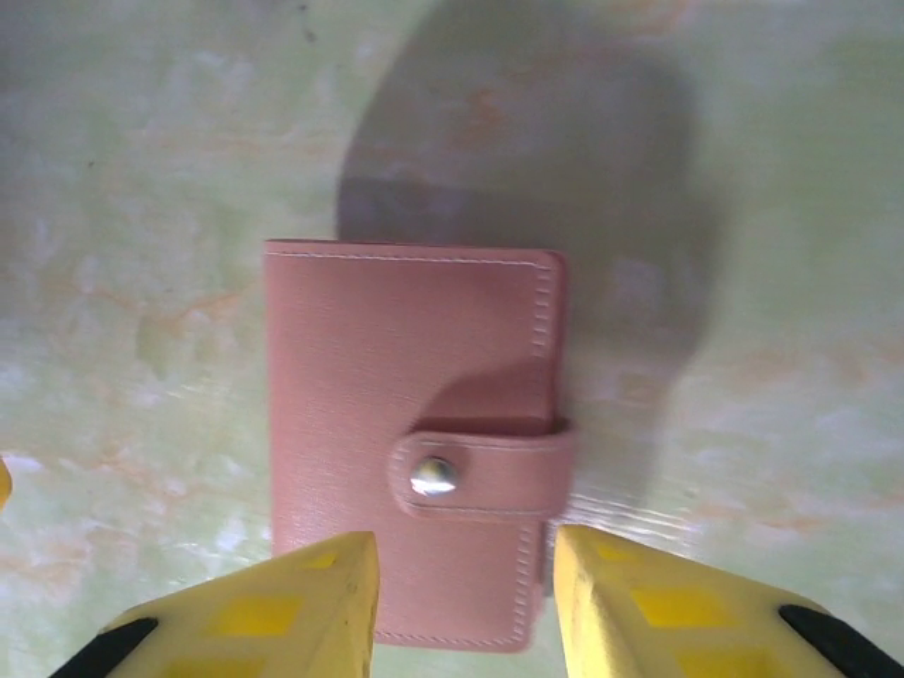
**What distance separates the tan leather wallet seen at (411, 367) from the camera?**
0.129 m

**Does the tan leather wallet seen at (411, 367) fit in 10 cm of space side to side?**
yes

